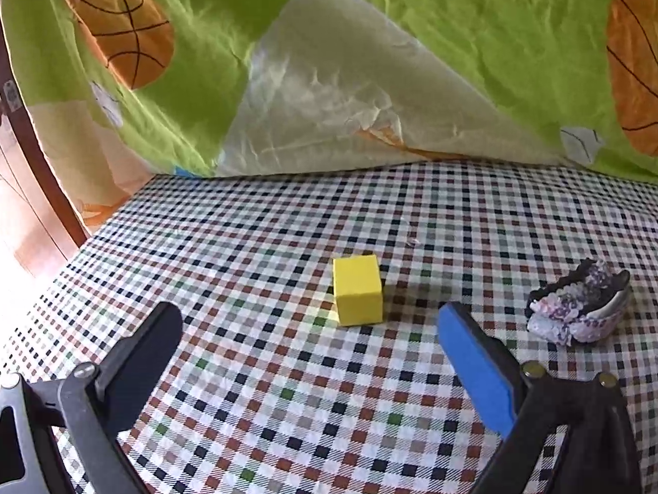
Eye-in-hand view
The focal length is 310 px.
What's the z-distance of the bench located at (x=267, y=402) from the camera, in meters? 0.14 m
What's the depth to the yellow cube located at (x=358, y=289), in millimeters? 152 mm
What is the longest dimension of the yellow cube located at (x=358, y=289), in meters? 0.04 m
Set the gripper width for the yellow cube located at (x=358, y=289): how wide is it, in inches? 1 in
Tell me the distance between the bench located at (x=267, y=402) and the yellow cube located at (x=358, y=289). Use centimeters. 8 cm
